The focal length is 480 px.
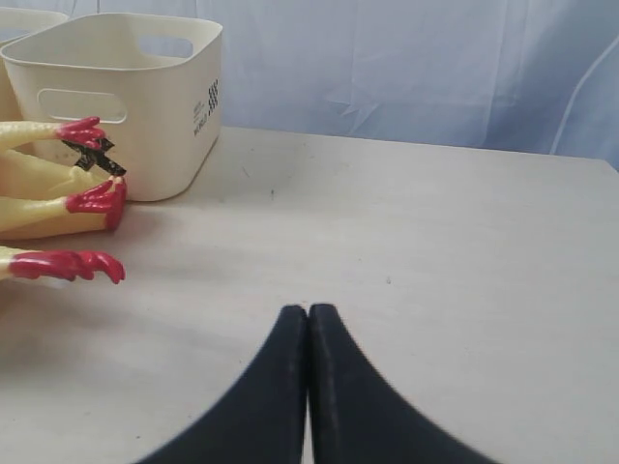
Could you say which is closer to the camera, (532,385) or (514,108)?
(532,385)

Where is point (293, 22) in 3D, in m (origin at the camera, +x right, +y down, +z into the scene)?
(-0.022, -0.287, 0.725)

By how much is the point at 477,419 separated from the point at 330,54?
1.901 ft

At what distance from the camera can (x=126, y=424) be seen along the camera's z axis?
0.288 m

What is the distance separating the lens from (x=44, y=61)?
510 millimetres

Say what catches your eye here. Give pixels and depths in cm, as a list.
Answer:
- red feet (82,263): 29.1 cm

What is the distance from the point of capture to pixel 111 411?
0.295 metres

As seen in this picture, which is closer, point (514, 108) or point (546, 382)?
point (546, 382)

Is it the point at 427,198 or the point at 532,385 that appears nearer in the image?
the point at 532,385

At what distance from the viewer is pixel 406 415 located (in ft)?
0.230

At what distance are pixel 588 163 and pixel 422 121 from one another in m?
0.244

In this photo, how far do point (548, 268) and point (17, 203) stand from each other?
0.453 m

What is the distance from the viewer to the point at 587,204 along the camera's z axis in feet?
1.791

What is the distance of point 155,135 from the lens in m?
0.456

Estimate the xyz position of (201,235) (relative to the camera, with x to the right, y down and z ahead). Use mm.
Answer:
(-101, 23, 455)

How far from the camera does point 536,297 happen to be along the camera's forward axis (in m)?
0.406

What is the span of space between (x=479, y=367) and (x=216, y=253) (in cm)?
23.6

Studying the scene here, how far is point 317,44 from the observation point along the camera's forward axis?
73.7cm
